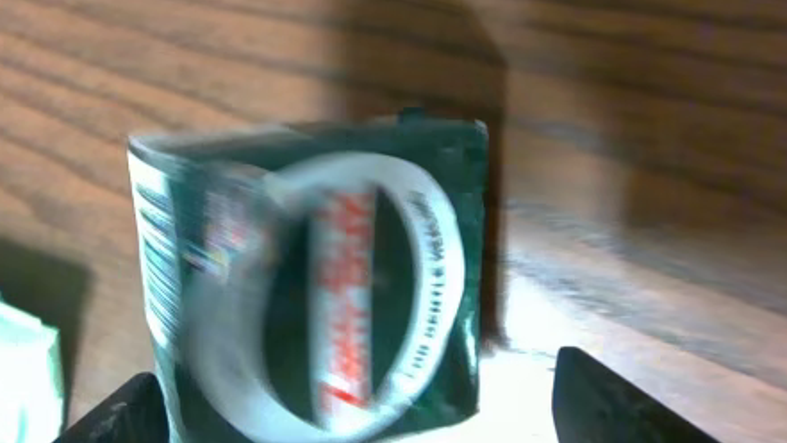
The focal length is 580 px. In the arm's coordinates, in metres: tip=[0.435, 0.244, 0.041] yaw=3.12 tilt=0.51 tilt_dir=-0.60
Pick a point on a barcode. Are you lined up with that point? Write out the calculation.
Barcode: at (150, 184)
Where the gripper would land: (357, 391)
Gap right in the image: about -0.029 m
Gap up in the image: about 0.036 m
Image right, in the arm's axes = (cos(yaw), sin(yaw)) = (cos(3.12), sin(3.12)) = (-1.000, 0.022)
Image up, in the arm's axes = (-sin(yaw), cos(yaw)) = (-0.022, -1.000)
Move = gap right * image right + gap up * image up = -0.029 * (-1.000, 0.022) + 0.036 * (-0.022, -1.000) = (0.028, -0.037) m
New position = tip + move = (0.435, 0.244) + (0.028, -0.037) = (0.463, 0.207) m
Distance to move = sqrt(0.028^2 + (-0.037)^2) = 0.046 m
Lined up (within 0.02 m)? 0.046 >= 0.02, so no
